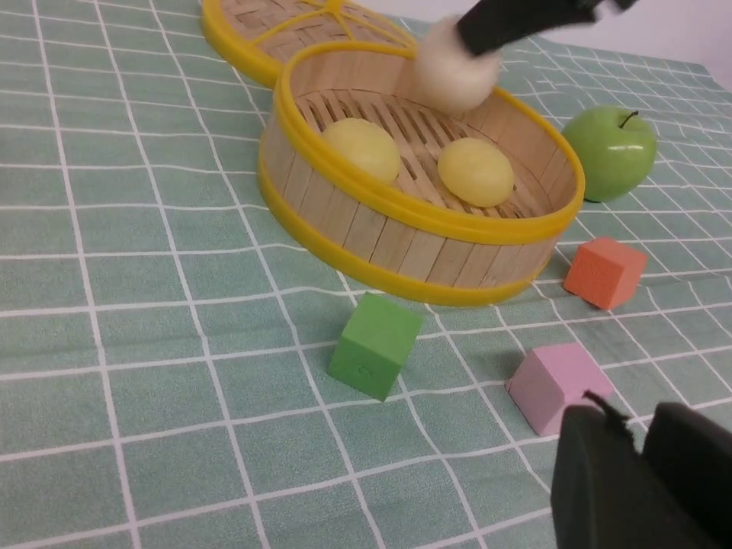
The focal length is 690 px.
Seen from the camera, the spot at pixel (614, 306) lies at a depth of 48 centimeters.
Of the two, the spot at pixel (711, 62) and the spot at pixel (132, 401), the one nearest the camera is the spot at pixel (132, 401).
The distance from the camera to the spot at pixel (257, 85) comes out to 55 centimeters.
